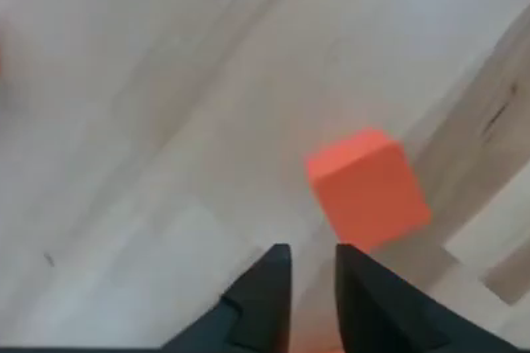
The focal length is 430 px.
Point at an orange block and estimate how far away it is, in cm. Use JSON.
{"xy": [363, 180], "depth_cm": 13.5}
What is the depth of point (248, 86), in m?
0.152
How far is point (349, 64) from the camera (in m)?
0.151
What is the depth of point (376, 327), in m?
0.076
